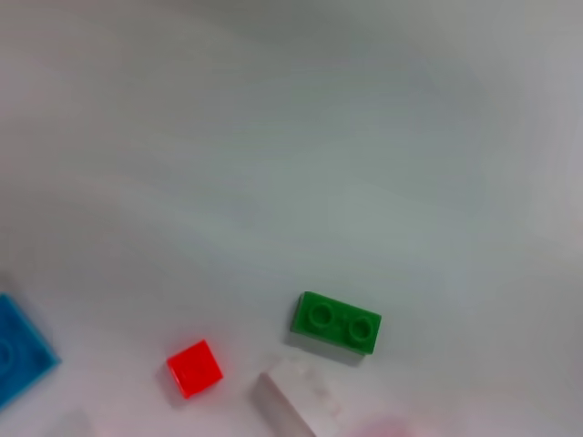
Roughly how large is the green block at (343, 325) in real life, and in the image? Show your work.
Physical size: about 3.2 cm
Edges: (296, 309), (376, 336)
Size in the image = sqrt((376 - 296)^2 + (336 - 309)^2) = 84 px
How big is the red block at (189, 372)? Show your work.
Physical size: about 1.5 cm
Edges: (174, 380), (214, 359)
Size in the image = sqrt((214 - 174)^2 + (380 - 359)^2) = 45 px
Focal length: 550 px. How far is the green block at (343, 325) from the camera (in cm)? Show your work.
Depth = focal length * physical size / size in the image = 550 * 3.2 / 84 = 21.0 cm
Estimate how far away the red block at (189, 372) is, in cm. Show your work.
Depth = focal length * physical size / size in the image = 550 * 1.5 / 45 = 18.3 cm
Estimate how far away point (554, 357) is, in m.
0.23
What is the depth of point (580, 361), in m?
0.23
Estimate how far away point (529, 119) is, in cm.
25.6
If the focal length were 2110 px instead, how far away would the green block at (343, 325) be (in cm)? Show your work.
Depth = focal length * physical size / size in the image = 2110 * 3.2 / 84 = 80.4 cm
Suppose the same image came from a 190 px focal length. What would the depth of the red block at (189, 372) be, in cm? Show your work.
Depth = focal length * physical size / size in the image = 190 * 1.5 / 45 = 6.3 cm
